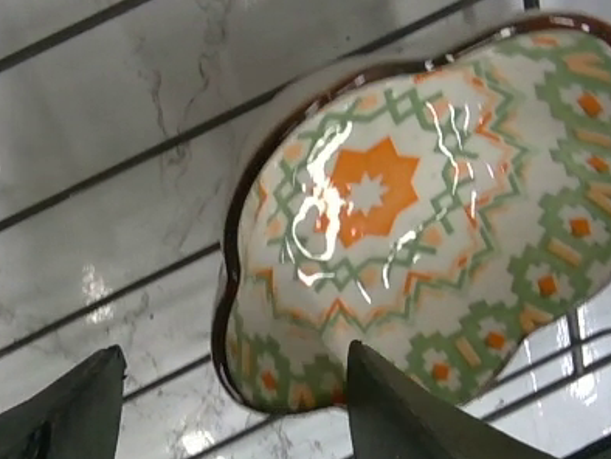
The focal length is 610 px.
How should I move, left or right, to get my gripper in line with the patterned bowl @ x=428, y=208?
right
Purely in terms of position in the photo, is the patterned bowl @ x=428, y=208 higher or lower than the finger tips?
higher
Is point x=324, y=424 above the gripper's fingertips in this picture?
no
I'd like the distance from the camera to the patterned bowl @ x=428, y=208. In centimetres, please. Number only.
14.9
